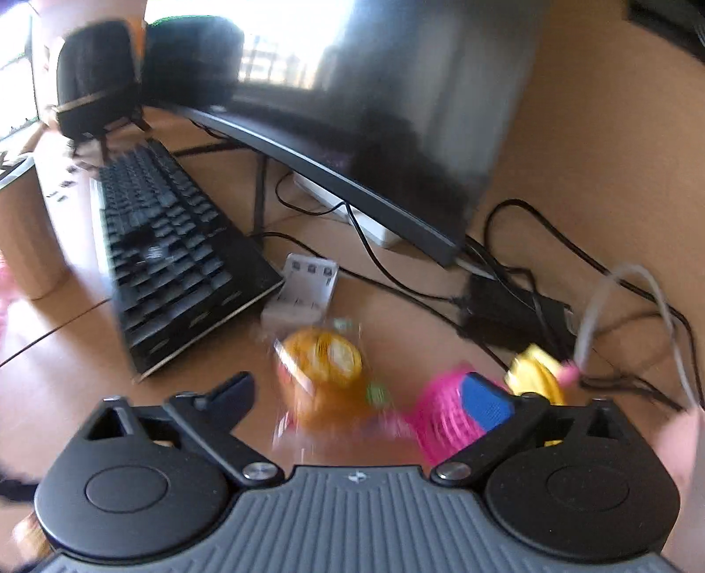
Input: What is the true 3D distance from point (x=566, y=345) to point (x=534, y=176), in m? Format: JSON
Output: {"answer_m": 0.151}
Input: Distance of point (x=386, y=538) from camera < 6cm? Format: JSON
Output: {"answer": true}
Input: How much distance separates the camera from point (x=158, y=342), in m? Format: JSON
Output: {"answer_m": 0.197}
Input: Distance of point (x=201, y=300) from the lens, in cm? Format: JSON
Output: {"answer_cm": 21.0}
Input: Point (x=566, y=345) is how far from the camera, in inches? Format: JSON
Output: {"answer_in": 9.1}
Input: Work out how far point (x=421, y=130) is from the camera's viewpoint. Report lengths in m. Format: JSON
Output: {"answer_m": 0.171}
